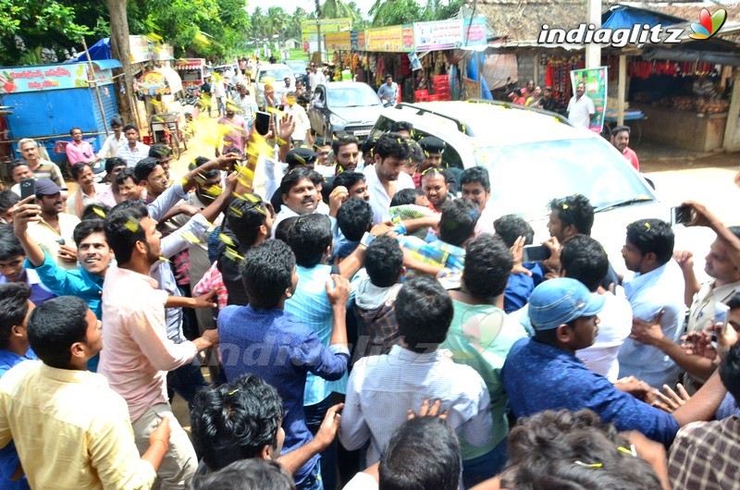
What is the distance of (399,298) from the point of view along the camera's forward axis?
227cm

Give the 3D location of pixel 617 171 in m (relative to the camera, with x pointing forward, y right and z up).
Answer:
(4.98, 2.20, 0.65)

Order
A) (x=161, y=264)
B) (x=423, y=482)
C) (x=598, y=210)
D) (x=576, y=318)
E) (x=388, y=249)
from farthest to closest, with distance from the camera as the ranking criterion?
1. (x=598, y=210)
2. (x=161, y=264)
3. (x=388, y=249)
4. (x=576, y=318)
5. (x=423, y=482)

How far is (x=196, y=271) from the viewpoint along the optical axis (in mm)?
4062

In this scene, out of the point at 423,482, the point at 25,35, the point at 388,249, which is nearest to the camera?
the point at 423,482

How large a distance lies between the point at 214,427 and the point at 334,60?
105 ft

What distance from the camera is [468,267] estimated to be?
251 centimetres

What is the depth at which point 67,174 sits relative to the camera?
1275cm

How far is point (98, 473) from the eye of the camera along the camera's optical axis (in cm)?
198

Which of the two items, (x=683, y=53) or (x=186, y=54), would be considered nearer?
(x=683, y=53)

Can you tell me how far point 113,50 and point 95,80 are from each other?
8.34ft

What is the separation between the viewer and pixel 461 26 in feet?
50.9

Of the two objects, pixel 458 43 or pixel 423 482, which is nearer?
pixel 423 482

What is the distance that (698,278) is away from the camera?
13.1 ft

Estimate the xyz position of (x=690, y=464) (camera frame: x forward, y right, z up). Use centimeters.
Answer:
(177, 101, -69)

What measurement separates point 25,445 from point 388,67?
72.9 feet

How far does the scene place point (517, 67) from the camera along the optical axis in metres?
16.2

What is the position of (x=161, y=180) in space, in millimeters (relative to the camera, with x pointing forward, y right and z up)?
(4734, -1762, 543)

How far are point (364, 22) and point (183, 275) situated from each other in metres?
37.4

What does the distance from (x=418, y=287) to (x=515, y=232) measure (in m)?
1.44

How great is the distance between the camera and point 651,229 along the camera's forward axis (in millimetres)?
2951

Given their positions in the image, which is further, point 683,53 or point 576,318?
point 683,53

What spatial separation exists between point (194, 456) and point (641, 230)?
257cm
